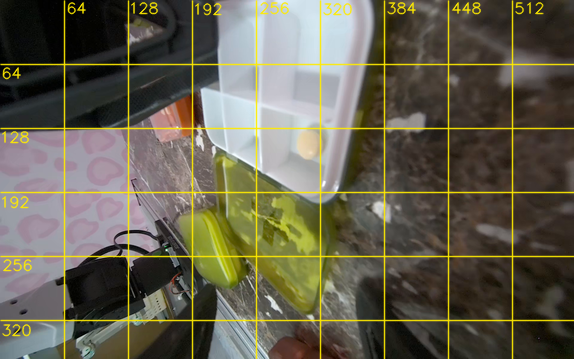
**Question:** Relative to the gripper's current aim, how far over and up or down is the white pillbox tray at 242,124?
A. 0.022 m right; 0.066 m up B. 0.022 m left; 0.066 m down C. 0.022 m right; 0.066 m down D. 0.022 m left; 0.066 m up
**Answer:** D

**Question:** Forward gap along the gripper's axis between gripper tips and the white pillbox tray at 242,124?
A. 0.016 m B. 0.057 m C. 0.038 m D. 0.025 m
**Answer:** C

